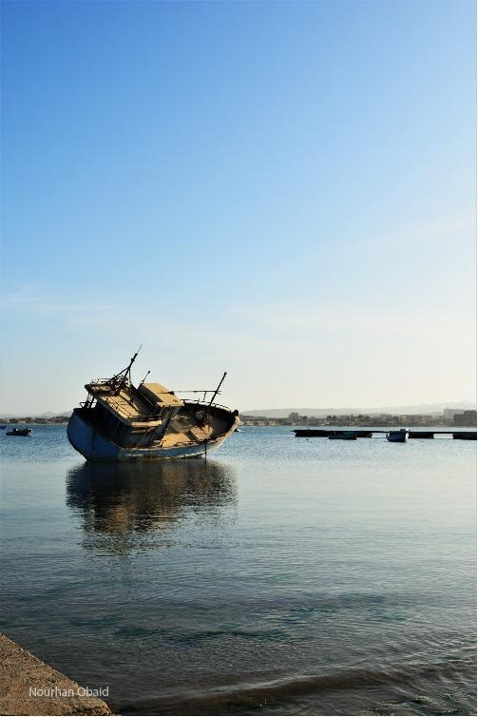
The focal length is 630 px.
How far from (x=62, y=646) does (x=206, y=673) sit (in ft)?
10.1

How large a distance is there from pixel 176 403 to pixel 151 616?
48.0 metres

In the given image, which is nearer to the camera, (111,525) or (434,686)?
(434,686)

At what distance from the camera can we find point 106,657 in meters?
11.6

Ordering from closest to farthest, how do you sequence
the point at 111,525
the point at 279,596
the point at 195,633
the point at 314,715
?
the point at 314,715, the point at 195,633, the point at 279,596, the point at 111,525

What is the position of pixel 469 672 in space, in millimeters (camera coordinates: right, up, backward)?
(4097, -5572, -11250)

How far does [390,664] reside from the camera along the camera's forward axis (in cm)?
1148

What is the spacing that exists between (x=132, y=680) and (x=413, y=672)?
4.88 meters

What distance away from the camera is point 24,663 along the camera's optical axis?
990 cm

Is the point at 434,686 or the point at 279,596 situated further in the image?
the point at 279,596

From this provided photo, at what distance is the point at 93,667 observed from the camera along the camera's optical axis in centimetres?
1114

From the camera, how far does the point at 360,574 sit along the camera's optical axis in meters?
18.0

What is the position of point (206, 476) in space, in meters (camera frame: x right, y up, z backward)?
(-2.64, -9.68, -51.88)

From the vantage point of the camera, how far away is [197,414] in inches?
2832

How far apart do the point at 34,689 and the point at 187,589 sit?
772cm

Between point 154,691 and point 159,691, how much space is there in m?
0.08

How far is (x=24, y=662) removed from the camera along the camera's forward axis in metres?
9.95

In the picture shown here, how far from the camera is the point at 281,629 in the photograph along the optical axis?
13227mm

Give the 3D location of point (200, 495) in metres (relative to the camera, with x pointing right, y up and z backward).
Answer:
(-2.30, -8.32, -38.41)

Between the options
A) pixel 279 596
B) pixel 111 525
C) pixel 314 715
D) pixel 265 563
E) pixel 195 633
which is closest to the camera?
pixel 314 715

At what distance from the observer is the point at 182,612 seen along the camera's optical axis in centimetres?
1432

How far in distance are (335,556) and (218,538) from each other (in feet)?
16.2

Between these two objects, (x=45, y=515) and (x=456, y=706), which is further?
(x=45, y=515)
